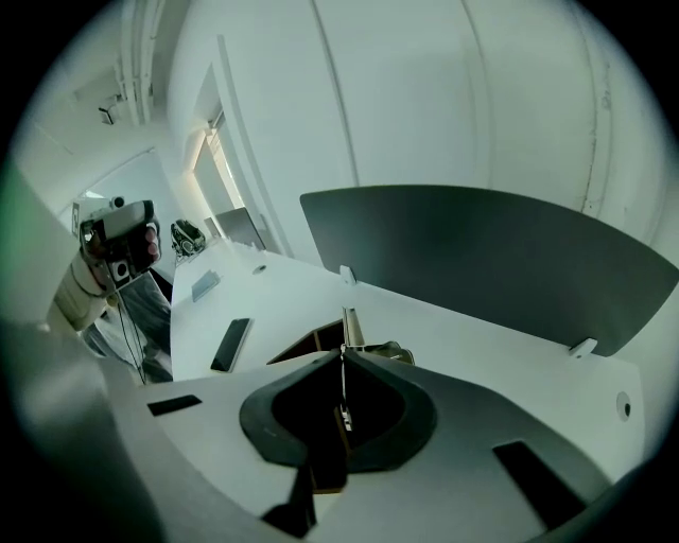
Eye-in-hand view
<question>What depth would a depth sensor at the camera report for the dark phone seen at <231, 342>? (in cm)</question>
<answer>36.5</answer>
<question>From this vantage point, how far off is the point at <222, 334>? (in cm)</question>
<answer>39.9</answer>
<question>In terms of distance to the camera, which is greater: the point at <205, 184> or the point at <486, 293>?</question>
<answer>point at <205, 184></answer>
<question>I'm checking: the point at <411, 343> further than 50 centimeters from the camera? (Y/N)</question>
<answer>N.</answer>
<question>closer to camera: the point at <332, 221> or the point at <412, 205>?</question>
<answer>point at <412, 205></answer>
